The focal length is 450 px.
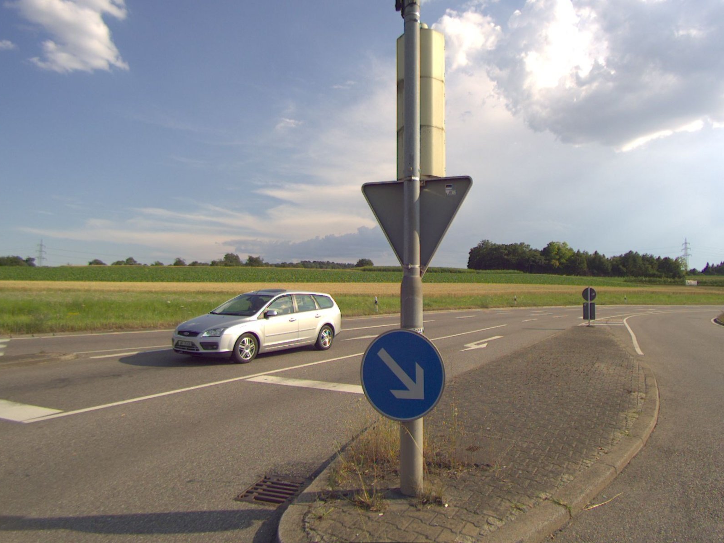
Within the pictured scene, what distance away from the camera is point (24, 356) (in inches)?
352

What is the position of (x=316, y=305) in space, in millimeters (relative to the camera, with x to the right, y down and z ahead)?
(-1141, 846, 11609)

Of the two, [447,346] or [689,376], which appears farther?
[447,346]

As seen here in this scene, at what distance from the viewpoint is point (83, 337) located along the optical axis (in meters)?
13.2

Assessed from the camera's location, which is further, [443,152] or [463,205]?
[443,152]

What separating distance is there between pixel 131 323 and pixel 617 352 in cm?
1531

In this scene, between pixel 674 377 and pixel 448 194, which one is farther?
pixel 674 377

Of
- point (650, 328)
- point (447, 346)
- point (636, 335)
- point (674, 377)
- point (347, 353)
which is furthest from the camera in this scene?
point (650, 328)

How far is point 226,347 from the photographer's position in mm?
9110

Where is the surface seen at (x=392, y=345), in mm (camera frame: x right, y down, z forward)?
(829, 1916, 11981)

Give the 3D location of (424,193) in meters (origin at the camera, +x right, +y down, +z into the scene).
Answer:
(0.46, -0.54, 3.23)

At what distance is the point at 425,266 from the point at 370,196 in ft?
2.20

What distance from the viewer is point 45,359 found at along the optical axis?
918 cm

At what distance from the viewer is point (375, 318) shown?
22151 millimetres

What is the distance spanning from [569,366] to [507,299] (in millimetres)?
34795

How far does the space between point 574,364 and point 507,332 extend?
316 inches

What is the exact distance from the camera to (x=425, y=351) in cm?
1072

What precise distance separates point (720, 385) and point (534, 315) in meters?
19.8

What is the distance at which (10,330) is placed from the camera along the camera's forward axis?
14.0 meters

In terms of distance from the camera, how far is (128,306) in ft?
61.7

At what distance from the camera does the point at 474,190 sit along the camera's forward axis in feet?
10.5

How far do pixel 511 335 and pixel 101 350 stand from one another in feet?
39.5

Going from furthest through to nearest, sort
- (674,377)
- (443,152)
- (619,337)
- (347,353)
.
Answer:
(619,337)
(347,353)
(674,377)
(443,152)
